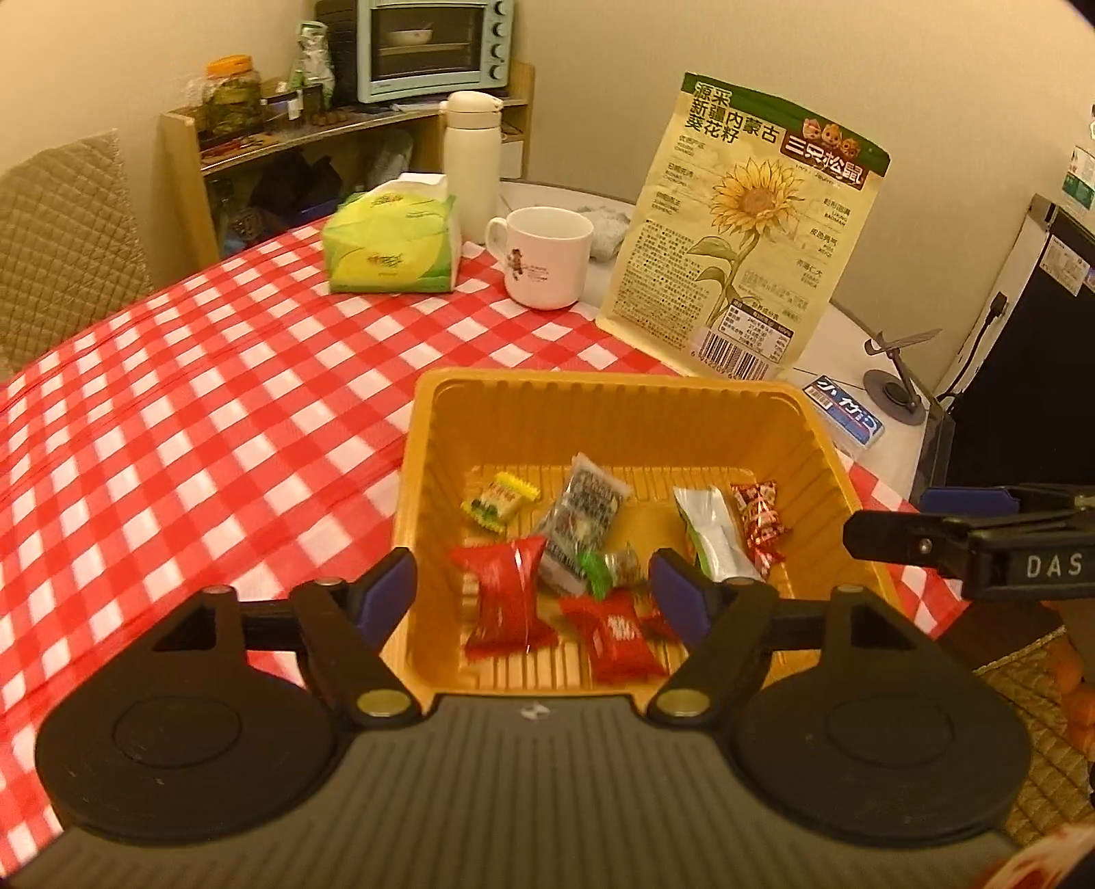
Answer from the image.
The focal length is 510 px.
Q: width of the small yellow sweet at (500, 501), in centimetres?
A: About 2.7 centimetres across.
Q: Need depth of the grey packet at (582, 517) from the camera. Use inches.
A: Around 12.1 inches.
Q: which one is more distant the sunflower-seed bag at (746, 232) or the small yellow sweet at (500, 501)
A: the sunflower-seed bag
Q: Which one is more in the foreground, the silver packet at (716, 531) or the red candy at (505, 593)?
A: the red candy
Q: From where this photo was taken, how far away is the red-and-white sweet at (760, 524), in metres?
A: I'd say 0.325 metres.
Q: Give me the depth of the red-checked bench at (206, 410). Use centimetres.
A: The camera is 37.6 centimetres from the red-checked bench at (206, 410).
